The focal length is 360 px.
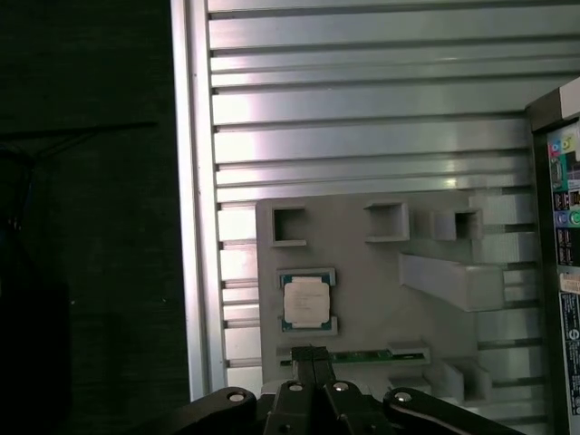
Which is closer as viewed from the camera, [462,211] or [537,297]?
[462,211]

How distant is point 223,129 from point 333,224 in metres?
0.151

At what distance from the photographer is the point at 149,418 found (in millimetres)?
1168

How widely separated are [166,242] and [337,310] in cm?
95.8

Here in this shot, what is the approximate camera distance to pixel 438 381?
0.352m

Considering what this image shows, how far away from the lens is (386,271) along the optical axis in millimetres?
362

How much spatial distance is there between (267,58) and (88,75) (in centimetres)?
112.3

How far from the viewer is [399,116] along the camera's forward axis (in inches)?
14.75

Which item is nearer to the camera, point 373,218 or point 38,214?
point 373,218

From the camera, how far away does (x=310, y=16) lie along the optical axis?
0.376 metres

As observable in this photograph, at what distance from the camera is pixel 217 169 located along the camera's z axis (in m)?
0.373

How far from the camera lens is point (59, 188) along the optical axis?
3.938 feet

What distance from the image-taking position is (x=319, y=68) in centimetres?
37.5

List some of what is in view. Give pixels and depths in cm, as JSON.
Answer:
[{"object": "cpu", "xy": [307, 302], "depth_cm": 34.4}]

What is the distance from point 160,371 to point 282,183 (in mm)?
1053

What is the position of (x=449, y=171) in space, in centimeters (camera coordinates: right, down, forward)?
(16.7, -5.1, 37.3)

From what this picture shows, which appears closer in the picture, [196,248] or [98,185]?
[196,248]

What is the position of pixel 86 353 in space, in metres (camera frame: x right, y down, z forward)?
(-0.664, 0.437, 1.173)
